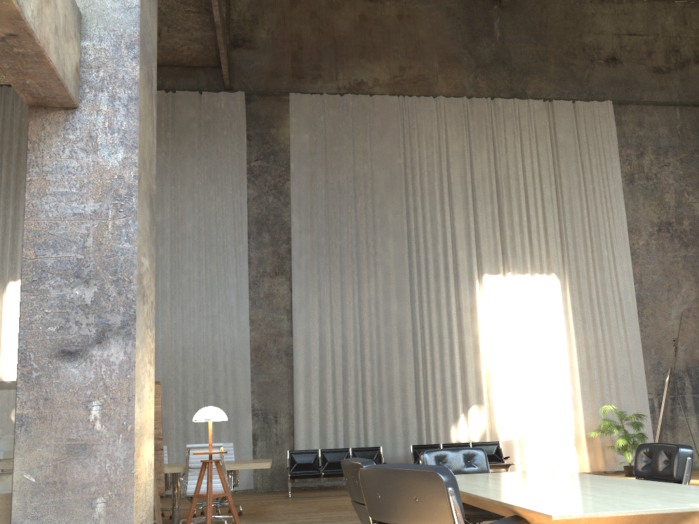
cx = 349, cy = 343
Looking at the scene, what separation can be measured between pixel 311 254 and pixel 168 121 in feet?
13.9

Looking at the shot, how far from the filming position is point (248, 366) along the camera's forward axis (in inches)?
486

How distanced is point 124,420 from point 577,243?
12.1 meters

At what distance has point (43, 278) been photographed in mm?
3886

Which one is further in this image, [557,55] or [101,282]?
[557,55]

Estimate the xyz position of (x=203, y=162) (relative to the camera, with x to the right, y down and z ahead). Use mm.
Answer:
(-3139, -3883, 12862)

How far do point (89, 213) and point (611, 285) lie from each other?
12250 millimetres

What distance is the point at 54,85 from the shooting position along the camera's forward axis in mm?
3831

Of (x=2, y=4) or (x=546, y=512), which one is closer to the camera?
(x=546, y=512)

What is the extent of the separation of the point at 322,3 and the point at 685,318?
1116 centimetres

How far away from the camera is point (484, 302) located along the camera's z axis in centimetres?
1309

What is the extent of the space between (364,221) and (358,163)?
133 cm

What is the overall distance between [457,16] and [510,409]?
9427 millimetres

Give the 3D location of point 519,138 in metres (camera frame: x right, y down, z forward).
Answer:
(3.93, -4.75, 13.89)

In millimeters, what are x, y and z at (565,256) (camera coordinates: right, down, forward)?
(4847, -1950, 13459)

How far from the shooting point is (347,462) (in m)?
3.76

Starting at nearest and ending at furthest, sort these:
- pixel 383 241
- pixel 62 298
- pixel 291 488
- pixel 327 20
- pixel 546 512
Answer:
pixel 546 512, pixel 62 298, pixel 291 488, pixel 383 241, pixel 327 20

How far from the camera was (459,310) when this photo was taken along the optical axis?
13.0 meters

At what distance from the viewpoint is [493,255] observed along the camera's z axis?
13329mm

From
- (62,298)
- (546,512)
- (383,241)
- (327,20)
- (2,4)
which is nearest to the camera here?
(546,512)

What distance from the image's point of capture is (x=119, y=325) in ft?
12.8

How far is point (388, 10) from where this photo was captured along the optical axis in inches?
559

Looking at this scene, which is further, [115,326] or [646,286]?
[646,286]
